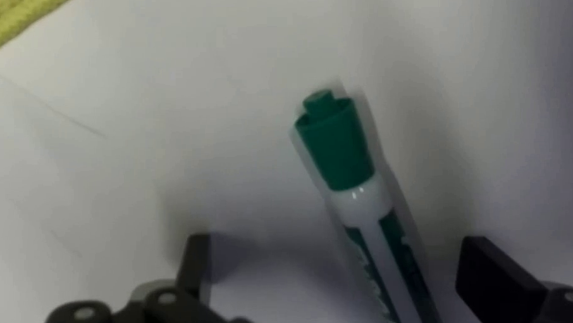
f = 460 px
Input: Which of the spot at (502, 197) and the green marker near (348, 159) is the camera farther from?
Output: Of the spot at (502, 197) and the green marker near (348, 159), the one sitting further away is the spot at (502, 197).
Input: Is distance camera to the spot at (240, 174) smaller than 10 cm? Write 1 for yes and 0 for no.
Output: 0
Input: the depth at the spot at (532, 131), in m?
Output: From where the picture was taken, the spot at (532, 131) is about 0.157 m away.
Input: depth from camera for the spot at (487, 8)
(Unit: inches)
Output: The distance between the lens and the spot at (487, 8) is 5.7 in.
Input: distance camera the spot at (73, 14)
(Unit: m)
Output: The camera sees the spot at (73, 14) at a depth of 0.131 m.
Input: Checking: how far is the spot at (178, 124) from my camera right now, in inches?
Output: Measured from the camera, the spot at (178, 124) is 5.6 in away.
